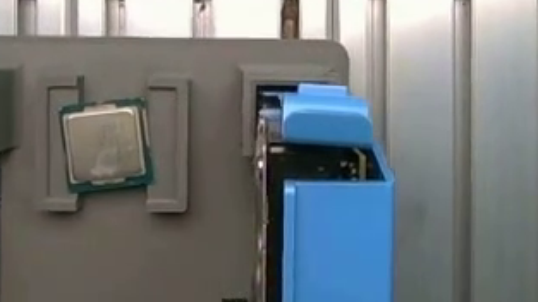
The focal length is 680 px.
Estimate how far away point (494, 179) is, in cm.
31.7
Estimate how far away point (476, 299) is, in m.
0.317
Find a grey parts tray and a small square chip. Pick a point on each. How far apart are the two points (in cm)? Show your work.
Grey parts tray: pixel (114, 277), depth ≈ 30.3 cm
Small square chip: pixel (107, 144), depth ≈ 29.0 cm
Offset in the image plane ≈ 6.1 cm
Depth offset = 30.3 - 29.0 = 1.3 cm
Straight-line distance = √(offset in the image plane² + depth offset²) = √(6.1² + 1.3²) = 6.2 cm
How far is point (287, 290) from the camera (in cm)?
11.7
